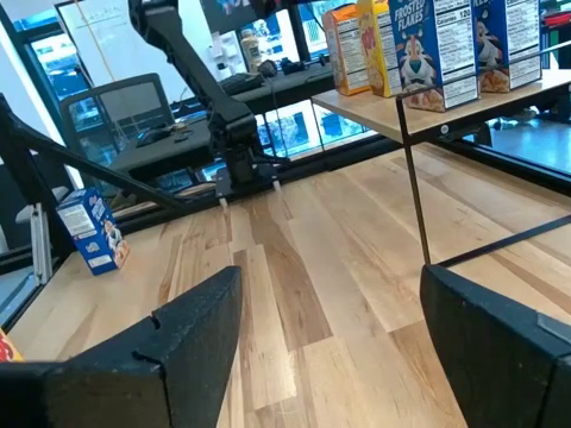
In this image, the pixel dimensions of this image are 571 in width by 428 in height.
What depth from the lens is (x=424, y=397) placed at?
0.267 meters

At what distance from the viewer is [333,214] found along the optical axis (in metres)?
0.578

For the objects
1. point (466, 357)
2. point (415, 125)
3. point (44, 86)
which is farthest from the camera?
point (44, 86)

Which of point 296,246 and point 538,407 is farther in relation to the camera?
point 296,246

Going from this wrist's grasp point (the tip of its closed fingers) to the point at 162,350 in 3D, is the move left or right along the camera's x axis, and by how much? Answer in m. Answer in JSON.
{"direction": "left", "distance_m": 0.035}

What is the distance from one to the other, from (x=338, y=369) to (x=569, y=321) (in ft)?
0.602

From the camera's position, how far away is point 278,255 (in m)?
0.515

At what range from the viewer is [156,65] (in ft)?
9.538

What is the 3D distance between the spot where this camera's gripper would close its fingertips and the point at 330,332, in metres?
0.264

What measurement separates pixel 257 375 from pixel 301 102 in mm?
945

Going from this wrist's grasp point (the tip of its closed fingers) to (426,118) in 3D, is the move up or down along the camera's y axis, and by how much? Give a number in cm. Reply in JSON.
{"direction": "up", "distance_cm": 11.0}

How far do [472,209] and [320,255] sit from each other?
201mm

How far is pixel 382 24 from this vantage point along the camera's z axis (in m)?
0.460

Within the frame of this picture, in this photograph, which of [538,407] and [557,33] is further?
[557,33]

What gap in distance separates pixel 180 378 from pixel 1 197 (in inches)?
154.49

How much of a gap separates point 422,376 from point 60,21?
11.267ft

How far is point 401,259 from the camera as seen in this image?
42.7 cm

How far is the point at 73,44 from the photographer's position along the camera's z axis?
2845mm

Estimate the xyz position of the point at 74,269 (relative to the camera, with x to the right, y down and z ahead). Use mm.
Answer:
(-359, 94, 669)

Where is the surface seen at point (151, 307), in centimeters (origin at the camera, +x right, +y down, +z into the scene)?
(-16.6, 11.6, 48.7)

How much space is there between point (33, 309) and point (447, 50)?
0.634 meters

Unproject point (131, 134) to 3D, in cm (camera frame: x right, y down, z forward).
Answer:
(-67.8, -34.9, 172.9)

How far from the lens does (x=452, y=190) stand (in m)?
0.541

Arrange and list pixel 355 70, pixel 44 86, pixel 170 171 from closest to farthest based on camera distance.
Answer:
pixel 355 70, pixel 170 171, pixel 44 86

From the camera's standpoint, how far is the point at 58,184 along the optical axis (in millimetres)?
773

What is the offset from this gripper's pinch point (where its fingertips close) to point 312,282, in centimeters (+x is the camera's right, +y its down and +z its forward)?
(1.6, 5.8, 32.6)
